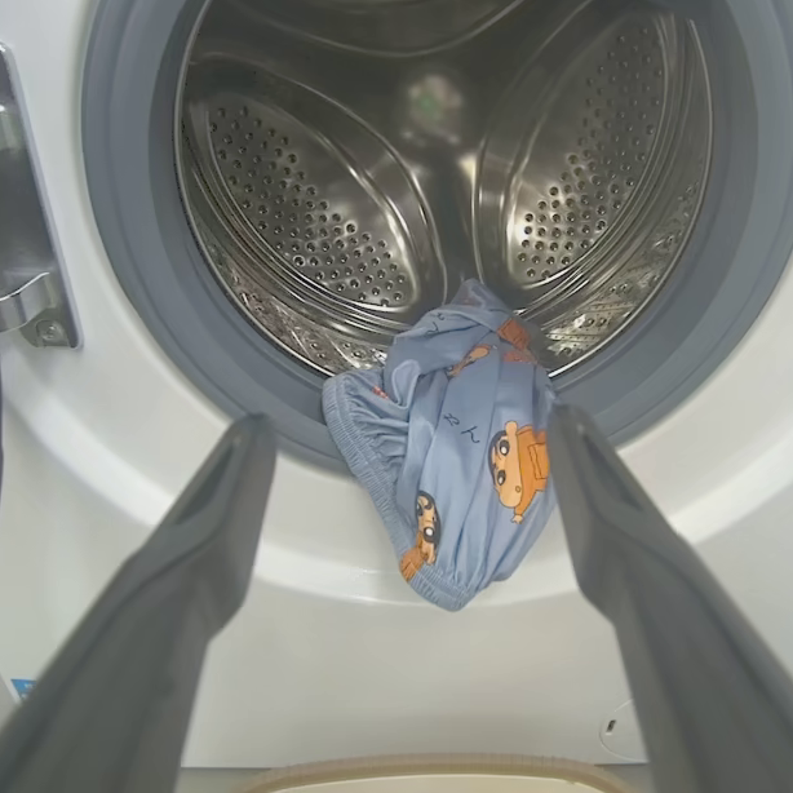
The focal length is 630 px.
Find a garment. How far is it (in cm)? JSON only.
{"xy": [437, 416], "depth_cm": 33.8}
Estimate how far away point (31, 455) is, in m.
0.319
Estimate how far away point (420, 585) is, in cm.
31.2
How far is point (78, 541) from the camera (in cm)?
34.8
